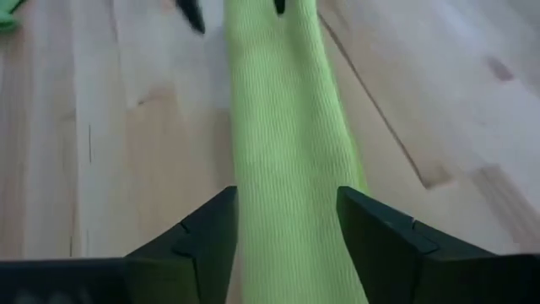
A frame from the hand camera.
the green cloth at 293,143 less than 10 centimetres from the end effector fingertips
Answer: Yes.
